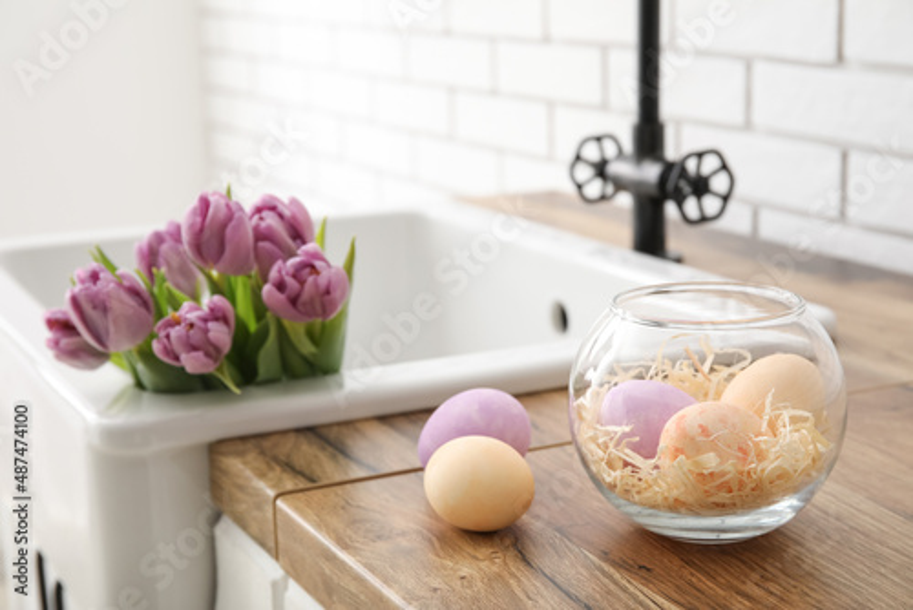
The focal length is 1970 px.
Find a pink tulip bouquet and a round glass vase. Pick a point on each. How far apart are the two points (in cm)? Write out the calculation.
Pink tulip bouquet: pixel (212, 300), depth: about 121.3 cm
Round glass vase: pixel (709, 410), depth: about 99.0 cm
Gap in the image plane: about 28.3 cm
Depth gap = 121.3 - 99.0 = 22.3 cm
Straight-line distance = sqrt(gap in the image plane^2 + depth gap^2) = sqrt(28.3^2 + 22.3^2) = 36.0 cm
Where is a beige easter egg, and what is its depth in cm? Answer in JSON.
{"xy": [479, 483], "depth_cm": 105.0}
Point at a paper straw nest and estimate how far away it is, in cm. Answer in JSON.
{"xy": [707, 470], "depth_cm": 98.8}
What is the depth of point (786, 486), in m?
1.003
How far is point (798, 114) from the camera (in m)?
1.745
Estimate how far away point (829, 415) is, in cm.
101.5
